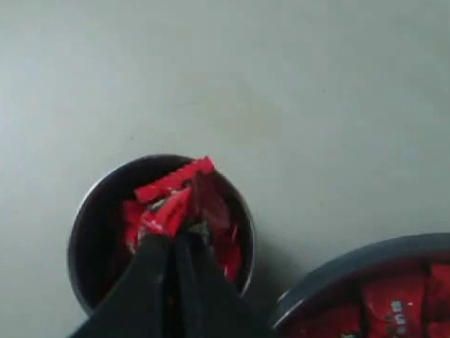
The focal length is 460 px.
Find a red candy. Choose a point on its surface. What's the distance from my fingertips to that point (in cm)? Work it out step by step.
Where the fingertips would meet: at (172, 266), depth ≈ 12.0 cm
Red candy: at (393, 299), depth ≈ 20.2 cm
Forward = object depth − fingertip depth = 20.2 − 12.0 = 8.2 cm
Right of the fingertips ≈ 9.5 cm
Down from the fingertips ≈ 3.6 cm
Straight-line distance = √(forward² + right² + down²) = √(8.2² + 9.5² + 3.6²) = 13.1 cm
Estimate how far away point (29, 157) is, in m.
0.258
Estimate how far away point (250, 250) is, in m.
0.160
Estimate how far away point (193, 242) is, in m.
0.110
